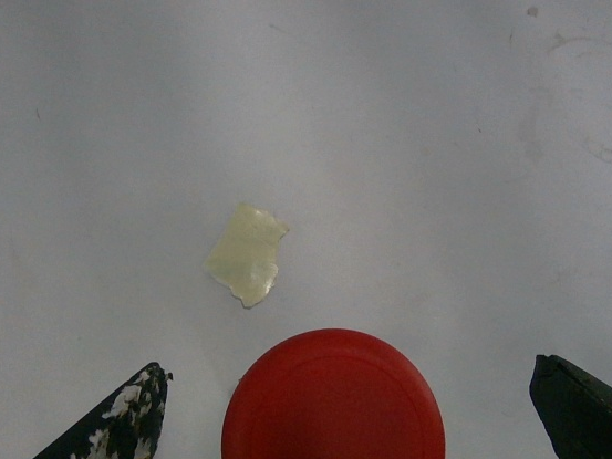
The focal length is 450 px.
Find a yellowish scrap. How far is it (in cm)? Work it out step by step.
Location: (247, 254)
Opposite edges: (229, 290), (272, 216)
Apparent size = √((272 - 229)² + (290 - 216)²) = 86 px
Actual size ≈ 2.9 cm
Distance from the camera = focal length × actual size / apparent size = 450 × 2.9 / 86 = 15.2 cm
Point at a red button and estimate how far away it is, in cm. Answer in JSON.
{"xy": [333, 433], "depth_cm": 7.3}
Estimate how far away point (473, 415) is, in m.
0.15
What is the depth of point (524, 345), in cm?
15.6
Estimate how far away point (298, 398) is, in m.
0.07
